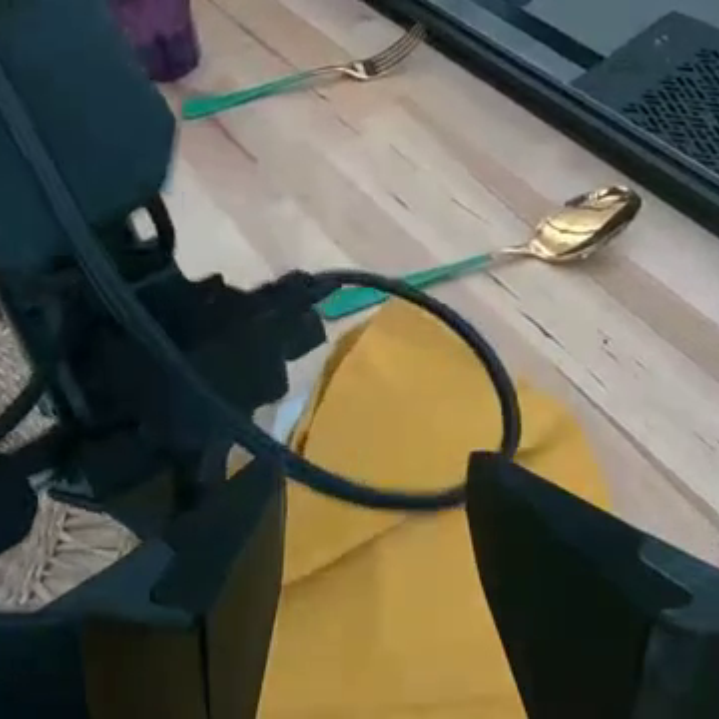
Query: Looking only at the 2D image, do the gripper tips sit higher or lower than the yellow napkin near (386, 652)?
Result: higher
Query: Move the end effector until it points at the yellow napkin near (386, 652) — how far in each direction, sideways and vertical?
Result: right by 2.3 centimetres; down by 16.7 centimetres
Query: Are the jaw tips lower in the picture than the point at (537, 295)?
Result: yes
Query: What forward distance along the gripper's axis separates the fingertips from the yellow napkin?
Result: 13.1 centimetres
